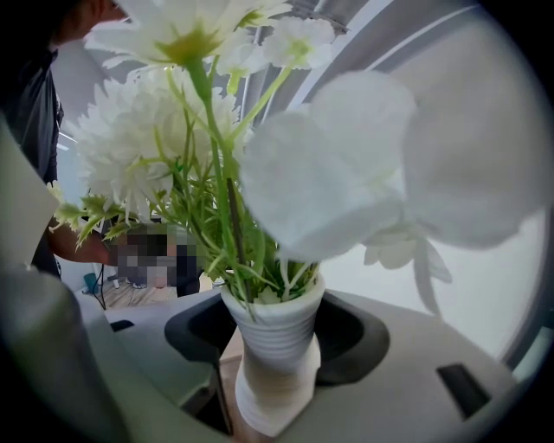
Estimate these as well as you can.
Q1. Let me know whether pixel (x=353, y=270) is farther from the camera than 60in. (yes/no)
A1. No.

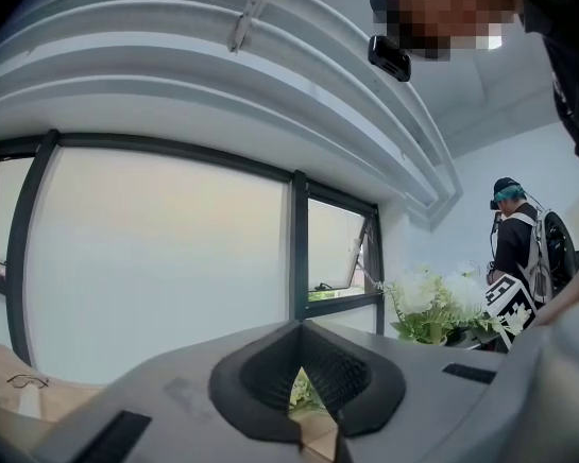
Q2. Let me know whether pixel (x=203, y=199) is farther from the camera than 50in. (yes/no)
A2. No.

